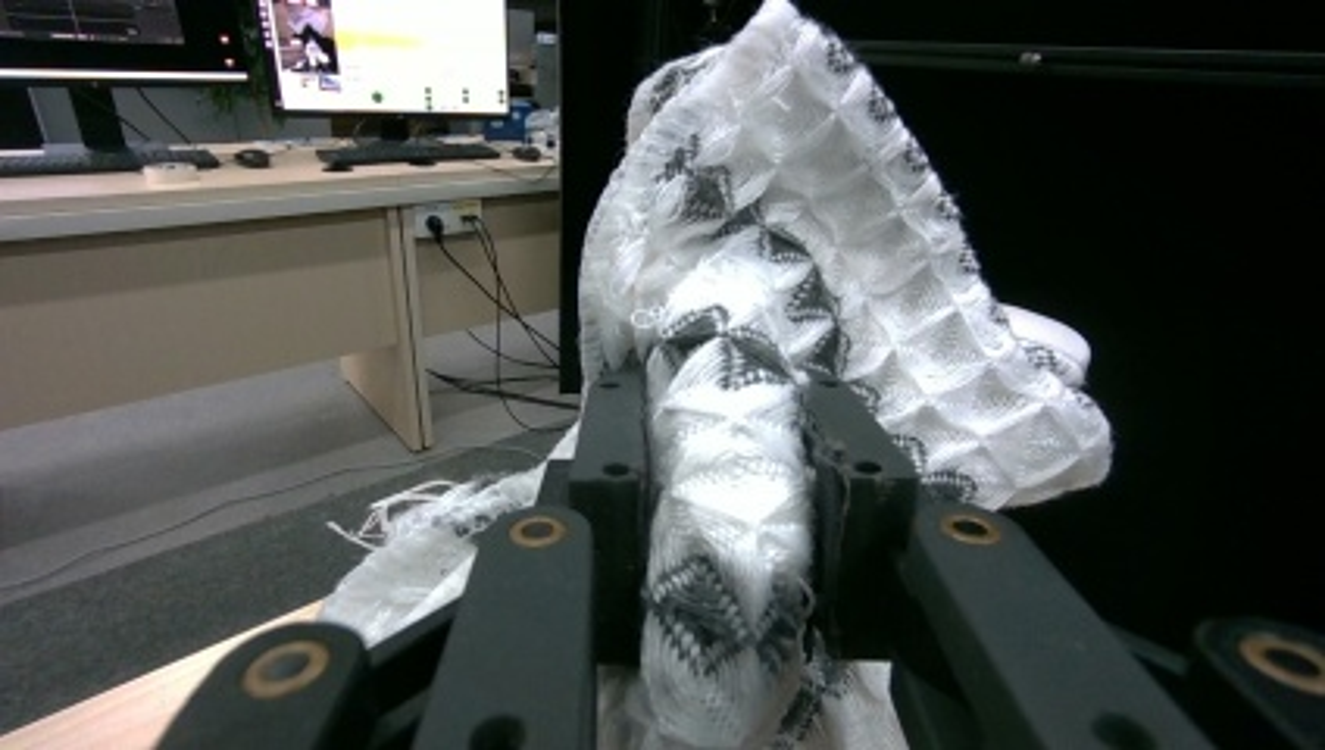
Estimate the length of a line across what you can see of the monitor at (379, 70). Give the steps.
True span: about 58.7 cm
Opposite edges: (267, 70), (507, 70)
Apparent span = 507 - 267 = 240 px
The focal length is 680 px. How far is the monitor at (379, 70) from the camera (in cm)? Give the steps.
Depth = focal length * true span / apparent span = 680 * 58.7 / 240 = 166.3 cm
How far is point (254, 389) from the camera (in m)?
2.105
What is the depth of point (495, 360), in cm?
224.6
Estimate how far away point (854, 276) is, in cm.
12.7
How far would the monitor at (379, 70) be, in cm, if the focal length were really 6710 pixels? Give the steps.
Depth = focal length * true span / apparent span = 6710 * 58.7 / 240 = 1641.2 cm
